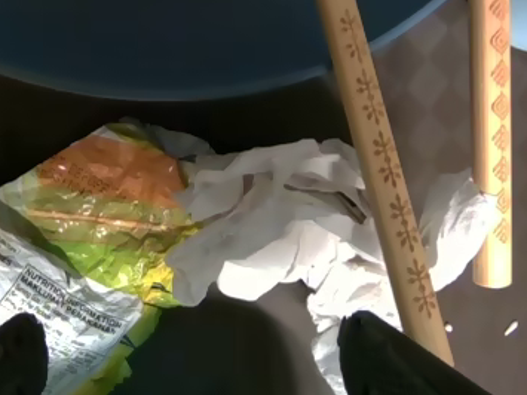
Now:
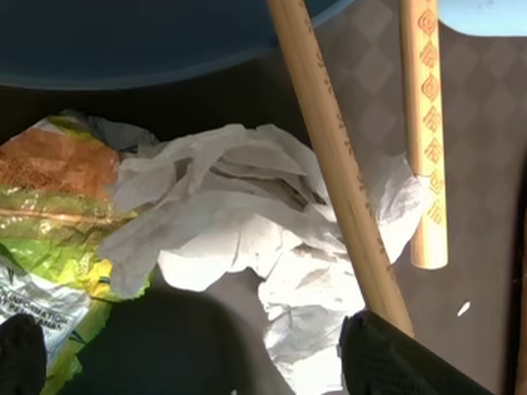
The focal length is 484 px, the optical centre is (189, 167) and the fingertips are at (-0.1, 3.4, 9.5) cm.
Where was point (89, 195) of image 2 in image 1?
[145, 202]
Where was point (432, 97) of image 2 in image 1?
[502, 116]
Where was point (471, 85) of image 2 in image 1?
[525, 101]
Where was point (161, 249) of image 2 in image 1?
[226, 259]
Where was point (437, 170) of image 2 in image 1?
[504, 189]
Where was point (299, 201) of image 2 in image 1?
[354, 214]
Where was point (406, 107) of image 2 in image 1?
[474, 125]
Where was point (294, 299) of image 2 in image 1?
[344, 311]
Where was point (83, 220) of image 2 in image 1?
[139, 226]
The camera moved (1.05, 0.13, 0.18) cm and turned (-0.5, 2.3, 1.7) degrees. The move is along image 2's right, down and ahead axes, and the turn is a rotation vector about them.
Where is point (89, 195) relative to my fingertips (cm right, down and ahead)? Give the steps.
In image 1: (145, 202)
Lens distortion: small
With the camera's turn undone = (145, 202) rotated by (0.5, -2.3, -1.7) degrees = (126, 199)
Disparity in x = 126 − 89 = 37 px
Pixels from centre = 126 − 189 = -63 px
Depth = (focal length × move right − pixels from centre × move ahead) / disparity = (484 × 1.05 − (-63) × 0.18) / 37 = (508.2 − (-11.34)) / 37 = 519.54 / 37 = 14.0 cm
Right of the camera = (x − centre x) × depth / focal length = (89 − 189) × 14.0 / 484 = -2.9 cm
Down from the camera = (y − centre y) × depth / focal length = (195 − 167) × 14.0 / 484 = 0.8 cm
Offset = (right, down, depth) − fingertips = (-2.9, 0.8, 14.0) − (-0.1, 3.4, 9.5) = (-2.8, -2.6, 4.5) cm
Between the fingers? no
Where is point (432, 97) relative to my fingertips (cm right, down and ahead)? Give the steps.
In image 1: (502, 116)
Lens distortion: small
With the camera's turn undone = (502, 116) rotated by (0.5, -2.3, -1.7) degrees = (474, 104)
Disparity in x = 474 − 432 = 42 px
Pixels from centre = 474 − 189 = 285 px
Depth = (focal length × move right − pixels from centre × move ahead) / disparity = (484 × 1.05 − 285 × 0.18) / 42 = (508.2 − 51.3) / 42 = 456.9 / 42 = 10.9 cm
Right of the camera = (x − centre x) × depth / focal length = (432 − 189) × 10.9 / 484 = 5.5 cm
Down from the camera = (y − centre y) × depth / focal length = (97 − 167) × 10.9 / 484 = -1.6 cm
Offset = (right, down, depth) − fingertips = (5.5, -1.6, 10.9) − (-0.1, 3.4, 9.5) = (5.6, -5.0, 1.4) cm
Between the fingers? no
